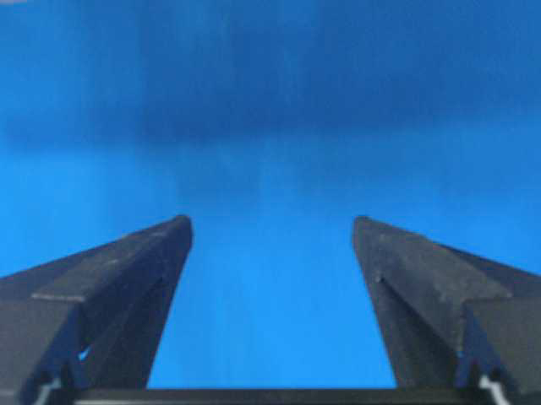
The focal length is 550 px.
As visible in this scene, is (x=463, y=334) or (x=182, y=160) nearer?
(x=463, y=334)

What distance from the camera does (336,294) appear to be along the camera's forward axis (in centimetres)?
19.9

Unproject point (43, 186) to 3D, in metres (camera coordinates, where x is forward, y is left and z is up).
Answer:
(0.188, 0.076, 0.008)

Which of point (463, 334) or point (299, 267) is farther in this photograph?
point (299, 267)

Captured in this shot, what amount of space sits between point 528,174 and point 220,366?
0.426 feet

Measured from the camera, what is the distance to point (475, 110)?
0.18 meters

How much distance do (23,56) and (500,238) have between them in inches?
6.79

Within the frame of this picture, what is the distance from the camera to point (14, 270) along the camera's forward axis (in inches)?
7.69

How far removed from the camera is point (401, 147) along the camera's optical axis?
0.18m

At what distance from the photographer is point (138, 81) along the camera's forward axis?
0.18 meters

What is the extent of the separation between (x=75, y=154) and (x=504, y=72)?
144mm

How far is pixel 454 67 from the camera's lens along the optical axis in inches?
7.02

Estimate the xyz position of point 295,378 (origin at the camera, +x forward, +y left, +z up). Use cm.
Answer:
(20.8, -1.1, -6.4)

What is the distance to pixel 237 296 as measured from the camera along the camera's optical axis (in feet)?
0.65

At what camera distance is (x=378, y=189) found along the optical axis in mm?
189

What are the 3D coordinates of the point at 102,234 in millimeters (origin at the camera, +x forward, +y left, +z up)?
(192, 57, -8)

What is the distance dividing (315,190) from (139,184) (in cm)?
6.1

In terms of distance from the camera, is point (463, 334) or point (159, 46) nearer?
point (463, 334)

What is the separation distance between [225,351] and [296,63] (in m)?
0.11

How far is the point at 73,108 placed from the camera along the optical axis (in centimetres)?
18.1

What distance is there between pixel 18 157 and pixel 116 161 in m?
0.03
